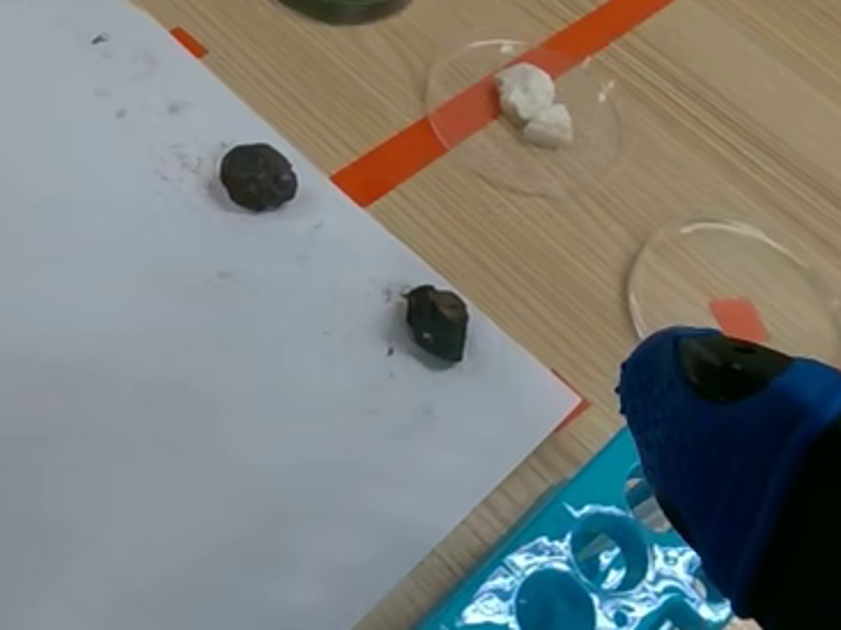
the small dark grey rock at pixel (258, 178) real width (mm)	26
